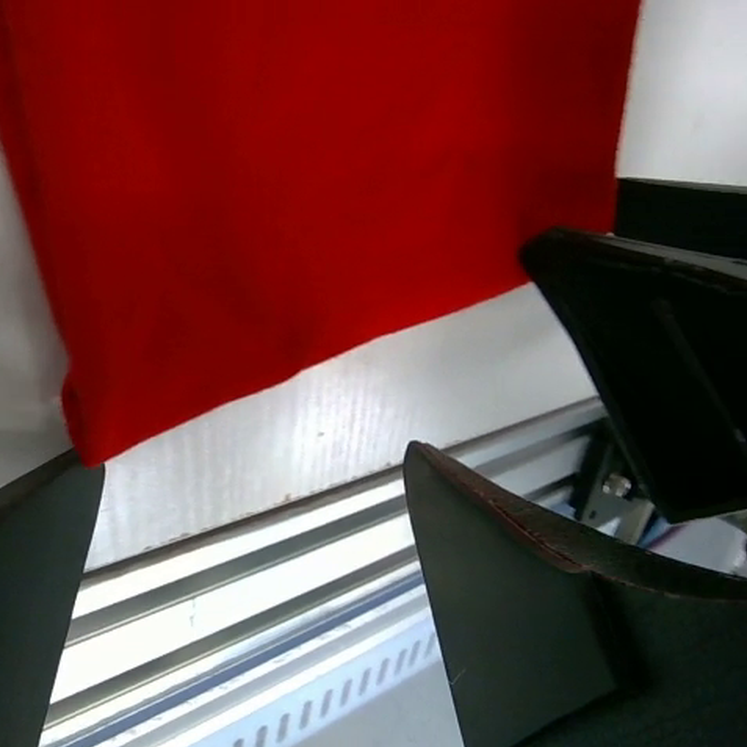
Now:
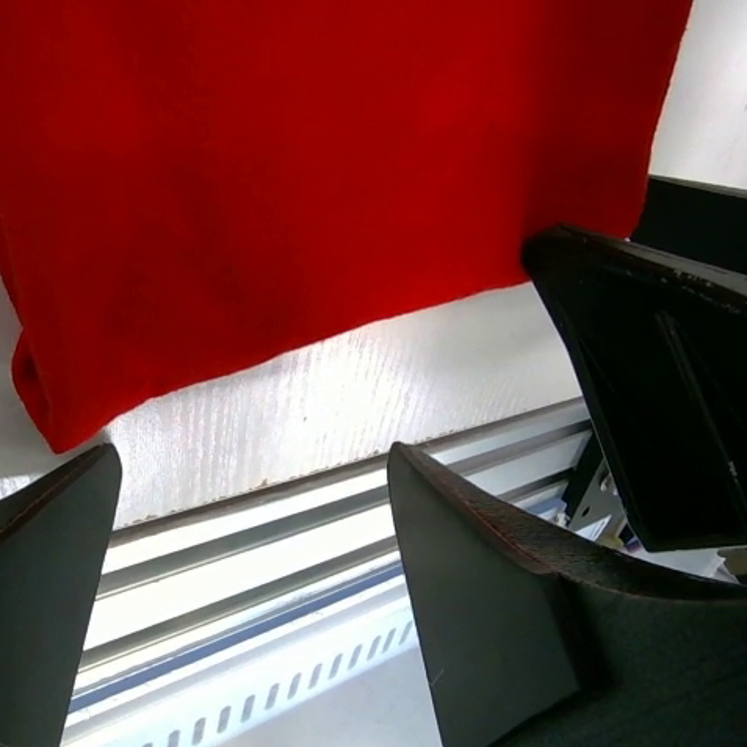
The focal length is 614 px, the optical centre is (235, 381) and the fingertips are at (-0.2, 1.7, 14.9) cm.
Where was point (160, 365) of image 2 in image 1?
[193, 386]
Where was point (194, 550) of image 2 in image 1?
[225, 567]
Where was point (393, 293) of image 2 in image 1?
[401, 307]
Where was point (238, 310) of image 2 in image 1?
[257, 334]
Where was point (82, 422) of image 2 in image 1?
[118, 438]
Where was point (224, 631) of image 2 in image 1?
[250, 651]
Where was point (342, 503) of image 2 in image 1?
[361, 515]
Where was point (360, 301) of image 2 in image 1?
[372, 316]
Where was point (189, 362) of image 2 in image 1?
[219, 382]
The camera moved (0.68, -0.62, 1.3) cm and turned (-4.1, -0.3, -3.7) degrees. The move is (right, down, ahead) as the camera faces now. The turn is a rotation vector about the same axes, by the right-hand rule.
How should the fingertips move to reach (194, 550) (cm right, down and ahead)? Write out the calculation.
Same point in image 1: (225, 567)
Lens distortion: small
With the camera's turn undone = (225, 567) rotated by (4.1, 0.3, 3.7) degrees = (218, 519)
Shift in y = 519 - 550 = -31 px
Pixels from centre = 519 - 381 = 138 px
Depth = (focal length × move down - pixels from centre × move ahead) / shift = (614 × (-0.62) - 138 × 1.3) / (-31) = (-380.68 - 179.4) / (-31) = -560.08 / (-31) = 18.1 cm
Right of the camera = (x - centre x) × depth / focal length = (194 - 235) × 18.1 / 614 = -1.2 cm
Down from the camera = (y - centre y) × depth / focal length = (550 - 381) × 18.1 / 614 = 5.0 cm
From the fingertips = (right, down, depth) - fingertips = (-1.2, 5.0, 18.1) - (-0.2, 1.7, 14.9) = (-1.0, 3.3, 3.2) cm
Would the fingertips close on that exact spot? no
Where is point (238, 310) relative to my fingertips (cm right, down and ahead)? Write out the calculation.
Same point in image 1: (257, 334)
Lens distortion: small
With the camera's turn undone = (257, 334) rotated by (4.1, 0.3, 3.7) degrees = (265, 291)
Shift in x = 265 - 238 = 27 px
Pixels from centre = 265 - 235 = 30 px
Depth = (focal length × move right - pixels from centre × move ahead) / shift = (614 × 0.68 - 30 × 1.3) / 27 = (417.52 - 39) / 27 = 378.52 / 27 = 14.0 cm
Right of the camera = (x - centre x) × depth / focal length = (238 - 235) × 14.0 / 614 = 0.1 cm
Down from the camera = (y - centre y) × depth / focal length = (310 - 381) × 14.0 / 614 = -1.6 cm
From the fingertips = (right, down, depth) - fingertips = (0.1, -1.6, 14.0) - (-0.2, 1.7, 14.9) = (0.3, -3.3, -0.9) cm
Would the fingertips close on that exact spot? no
